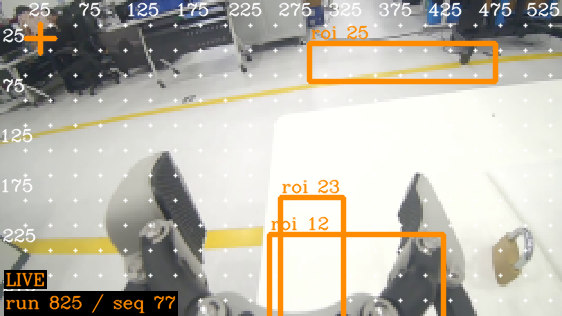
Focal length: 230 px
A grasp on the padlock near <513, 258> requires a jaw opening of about 3.5 centimeters.
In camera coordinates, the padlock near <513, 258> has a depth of 22.3 centimeters.
